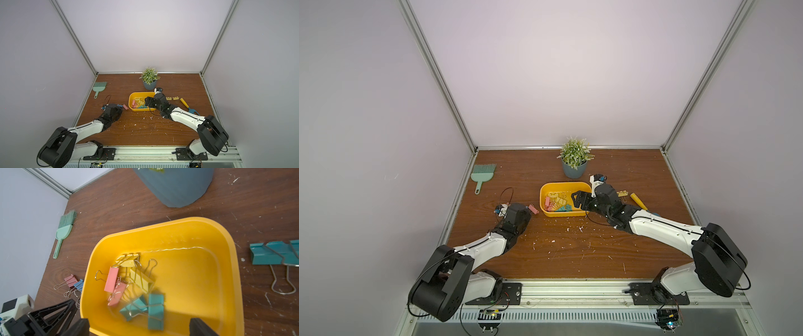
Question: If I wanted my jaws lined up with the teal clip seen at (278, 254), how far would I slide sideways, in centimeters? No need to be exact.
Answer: 17 cm to the right, roughly.

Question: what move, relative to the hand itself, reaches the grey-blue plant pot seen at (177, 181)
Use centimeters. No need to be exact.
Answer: Travel 6 cm to the right, 10 cm up and 15 cm forward.

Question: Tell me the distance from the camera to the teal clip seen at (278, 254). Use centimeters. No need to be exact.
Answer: Estimated at 15 cm.

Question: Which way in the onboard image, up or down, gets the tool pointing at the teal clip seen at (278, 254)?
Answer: Move the hand up.

